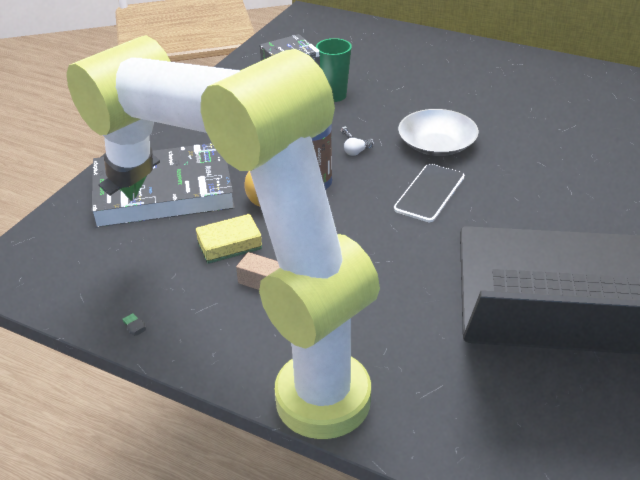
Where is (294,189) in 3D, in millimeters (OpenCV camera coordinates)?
(-25, -50, 815)

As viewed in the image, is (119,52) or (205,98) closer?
(205,98)

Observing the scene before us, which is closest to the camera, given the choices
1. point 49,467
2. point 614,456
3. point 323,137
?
point 614,456

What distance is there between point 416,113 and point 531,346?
1.843 ft

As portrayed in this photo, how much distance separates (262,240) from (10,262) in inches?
15.19

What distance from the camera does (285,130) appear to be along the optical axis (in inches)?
30.58

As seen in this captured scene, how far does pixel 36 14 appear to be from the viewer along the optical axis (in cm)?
366.7

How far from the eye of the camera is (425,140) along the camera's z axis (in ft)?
4.831

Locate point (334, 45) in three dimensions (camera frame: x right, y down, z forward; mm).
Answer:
(28, -374, 1572)

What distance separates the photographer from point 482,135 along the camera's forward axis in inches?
58.58

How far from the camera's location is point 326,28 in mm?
1840

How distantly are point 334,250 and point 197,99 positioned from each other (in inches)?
8.30

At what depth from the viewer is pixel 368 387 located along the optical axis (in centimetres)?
100.0

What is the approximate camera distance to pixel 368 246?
4.123 ft

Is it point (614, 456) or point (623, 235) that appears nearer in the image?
point (614, 456)

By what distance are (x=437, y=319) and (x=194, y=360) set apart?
33.7 centimetres

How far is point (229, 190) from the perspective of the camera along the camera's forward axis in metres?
1.321
